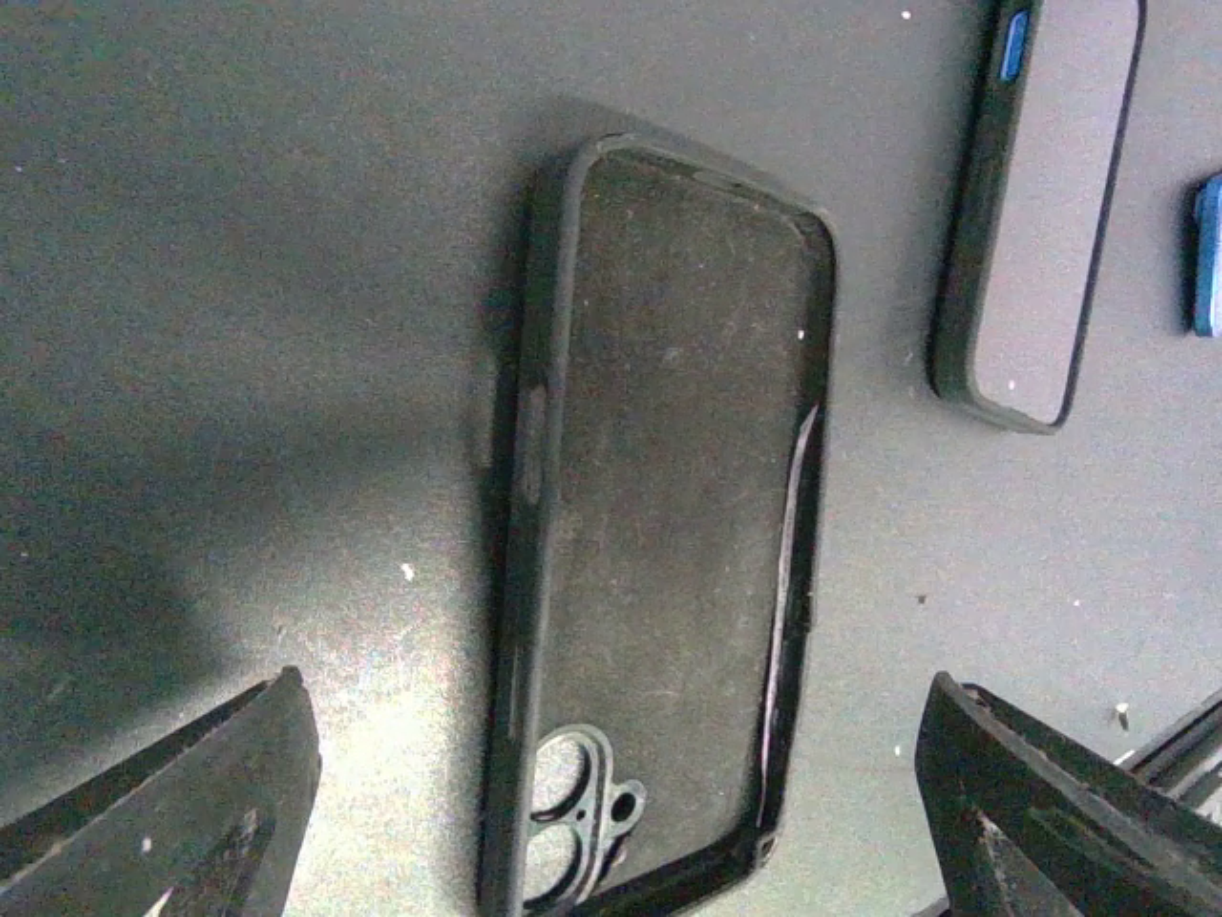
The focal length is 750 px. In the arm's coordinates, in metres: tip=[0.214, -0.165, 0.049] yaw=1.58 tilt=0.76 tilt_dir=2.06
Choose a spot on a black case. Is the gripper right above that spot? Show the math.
Black case: pixel (676, 335)
Going straight down, the gripper lands at: (462, 635)
Error right in the image ≈ 0.047 m
Error up in the image ≈ 0.052 m
Image right, in the arm's axes = (cos(yaw), sin(yaw)) = (cos(1.58), sin(1.58)) = (-0.009, 1.000)
Image up, in the arm's axes = (-sin(yaw), cos(yaw)) = (-1.000, -0.009)
Move = error right × image right + error up × image up = 0.047 × (-0.009, 1.000) + 0.052 × (-1.000, -0.009) = (-0.052, 0.047) m
Goal = tip + move = (0.214, -0.165) + (-0.052, 0.047) = (0.162, -0.118) m
Length of the move = √((-0.052)² + 0.047²) = 0.070 m
Lined up (within 0.02 m)? 0.070 ≥ 0.02, so no
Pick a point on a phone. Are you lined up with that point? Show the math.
Phone: pixel (1062, 56)
Going straight down, the gripper lands at: (462, 635)
Error right in the image ≈ 0.181 m
Error up in the image ≈ 0.134 m
Image right, in the arm's axes = (cos(yaw), sin(yaw)) = (cos(1.58), sin(1.58)) = (-0.009, 1.000)
Image up, in the arm's axes = (-sin(yaw), cos(yaw)) = (-1.000, -0.009)
Move = error right × image right + error up × image up = 0.181 × (-0.009, 1.000) + 0.134 × (-1.000, -0.009) = (-0.136, 0.180) m
Goal = tip + move = (0.214, -0.165) + (-0.136, 0.180) = (0.078, 0.015) m
Length of the move = √((-0.136)² + 0.180²) = 0.226 m
Lined up (within 0.02 m)? 0.226 ≥ 0.02, so no
